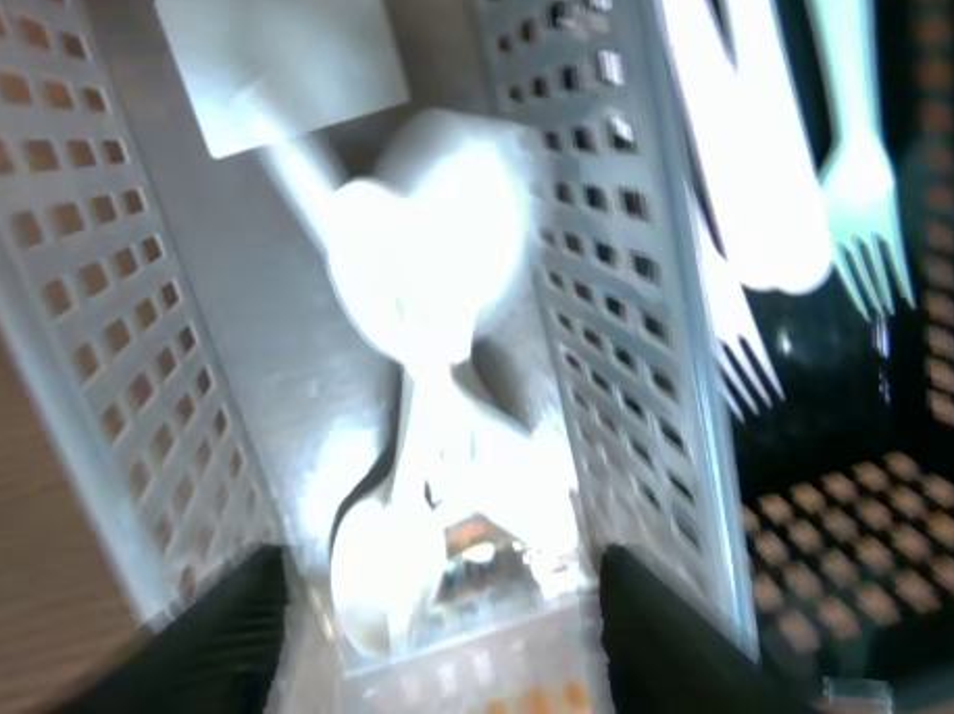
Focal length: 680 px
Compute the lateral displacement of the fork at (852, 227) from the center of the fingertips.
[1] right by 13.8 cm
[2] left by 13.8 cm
[1] right by 13.8 cm
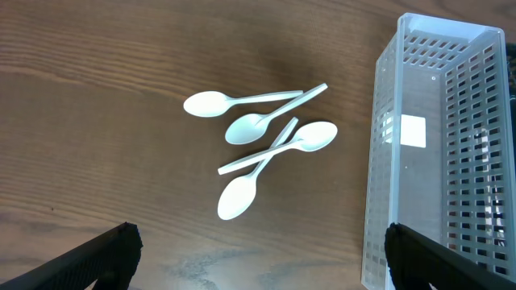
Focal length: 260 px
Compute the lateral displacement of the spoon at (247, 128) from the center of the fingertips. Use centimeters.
left by 1.5 cm
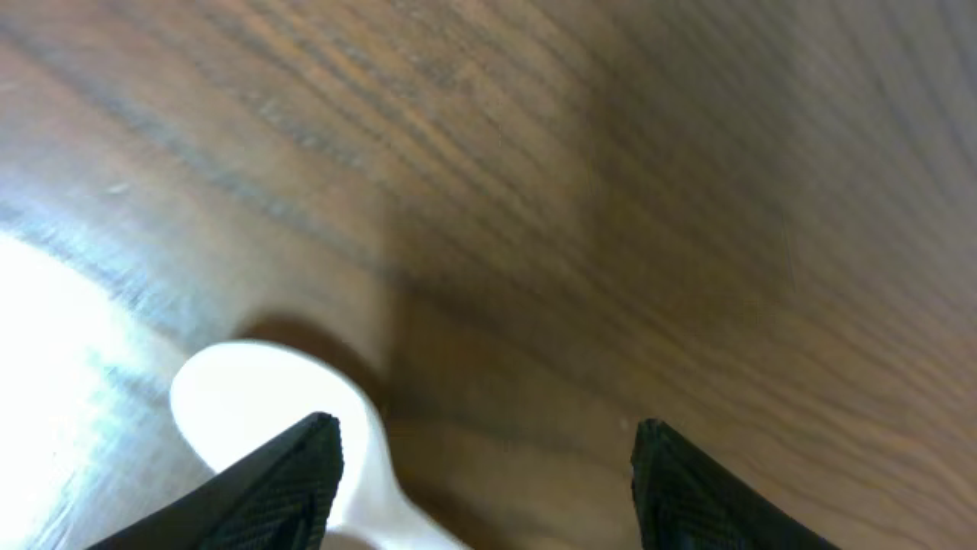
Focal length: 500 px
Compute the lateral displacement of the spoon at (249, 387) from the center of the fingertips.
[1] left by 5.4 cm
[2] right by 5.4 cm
[1] left by 5.4 cm
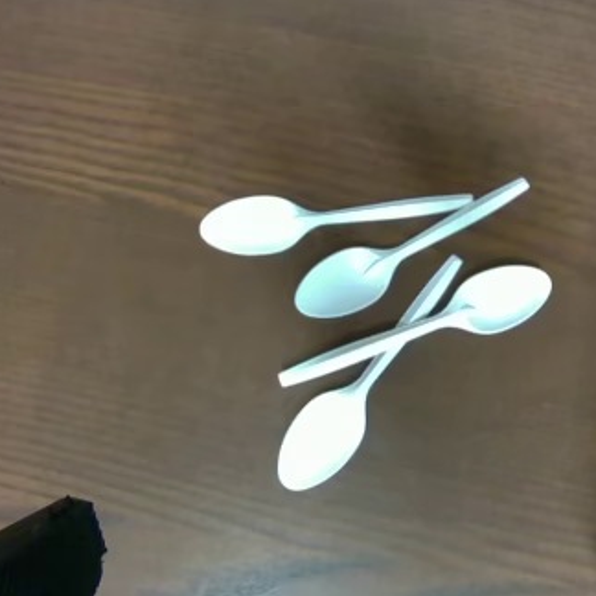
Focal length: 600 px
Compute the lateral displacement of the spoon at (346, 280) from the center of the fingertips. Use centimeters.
left by 1.5 cm
